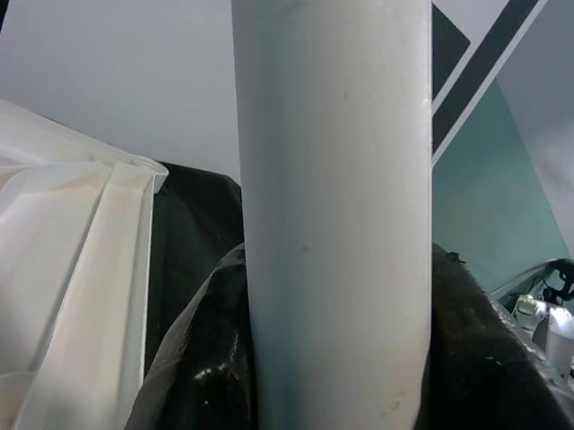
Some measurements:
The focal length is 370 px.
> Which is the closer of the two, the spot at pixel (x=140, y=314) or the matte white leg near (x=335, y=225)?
matte white leg near (x=335, y=225)
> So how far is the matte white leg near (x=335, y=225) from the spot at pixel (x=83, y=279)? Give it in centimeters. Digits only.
27.3
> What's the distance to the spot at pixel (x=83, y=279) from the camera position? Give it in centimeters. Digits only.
27.0
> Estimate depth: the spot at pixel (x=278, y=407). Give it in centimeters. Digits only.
6.0
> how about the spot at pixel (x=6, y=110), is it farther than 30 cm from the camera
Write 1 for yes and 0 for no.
1
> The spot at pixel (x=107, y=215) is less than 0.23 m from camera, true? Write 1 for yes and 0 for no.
0
